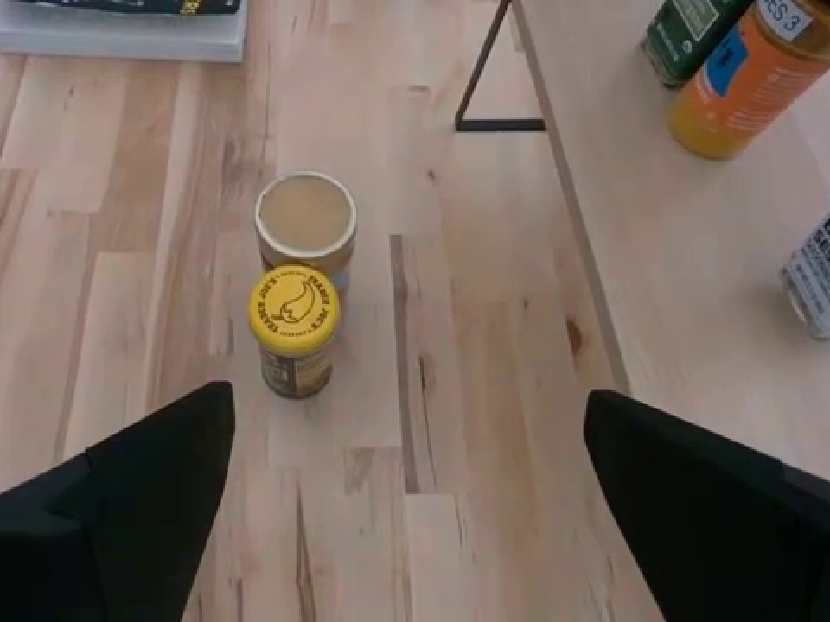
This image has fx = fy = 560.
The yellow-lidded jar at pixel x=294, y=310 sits 0.192m from the gripper's fingertips.
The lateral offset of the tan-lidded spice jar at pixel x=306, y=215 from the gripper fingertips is 0.042m to the left.
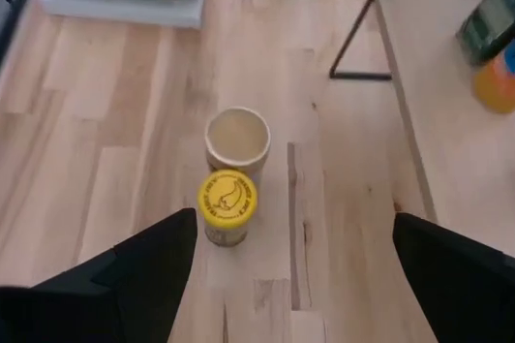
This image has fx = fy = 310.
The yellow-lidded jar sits 0.150m from the gripper's fingertips.
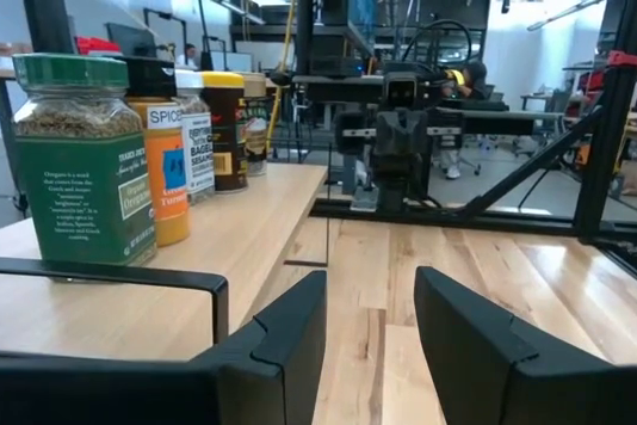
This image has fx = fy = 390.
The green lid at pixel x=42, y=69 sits 0.168m from the gripper's fingertips.
